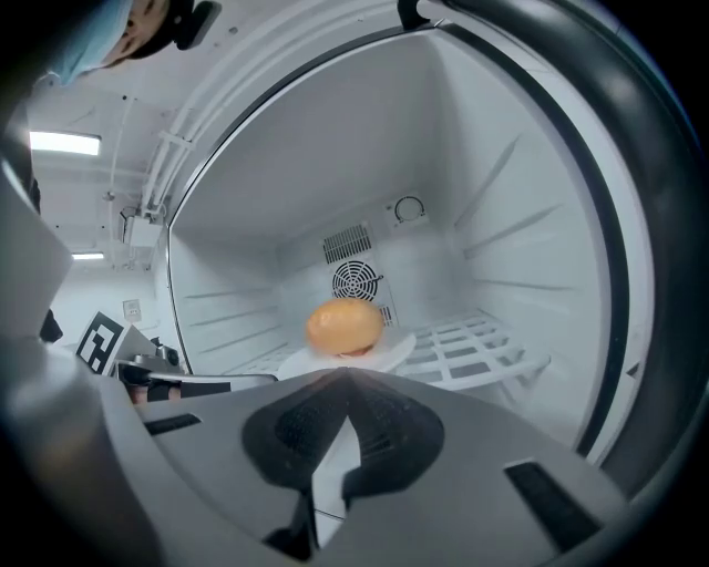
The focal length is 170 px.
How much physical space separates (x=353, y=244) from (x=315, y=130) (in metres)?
0.184

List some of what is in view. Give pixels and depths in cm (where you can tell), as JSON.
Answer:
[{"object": "orange bun", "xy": [345, 328], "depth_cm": 16.7}, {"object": "white wire shelf", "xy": [476, 337]}, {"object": "round fan grille", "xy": [355, 276], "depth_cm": 28.5}, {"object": "white plate", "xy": [394, 351]}]

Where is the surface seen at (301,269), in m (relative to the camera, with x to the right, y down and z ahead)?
(-0.097, -0.030, 0.330)

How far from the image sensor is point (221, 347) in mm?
210

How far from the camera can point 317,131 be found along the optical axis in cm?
12.3

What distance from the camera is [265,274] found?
1.070 feet

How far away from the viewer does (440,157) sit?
0.154 metres

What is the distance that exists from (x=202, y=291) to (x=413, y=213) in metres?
0.349

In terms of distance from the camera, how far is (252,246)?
0.989ft

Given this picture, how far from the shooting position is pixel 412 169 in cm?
19.9

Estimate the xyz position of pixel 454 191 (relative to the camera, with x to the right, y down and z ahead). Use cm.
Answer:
(11.9, -10.7, 15.8)

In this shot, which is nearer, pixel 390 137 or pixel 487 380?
pixel 487 380

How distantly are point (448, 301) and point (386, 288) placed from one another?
0.329 feet

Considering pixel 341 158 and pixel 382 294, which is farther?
pixel 382 294

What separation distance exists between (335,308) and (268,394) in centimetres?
11.7

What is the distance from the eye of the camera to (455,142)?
0.108 meters

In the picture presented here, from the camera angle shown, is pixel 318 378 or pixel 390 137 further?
pixel 390 137

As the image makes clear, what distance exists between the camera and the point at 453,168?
0.450 ft
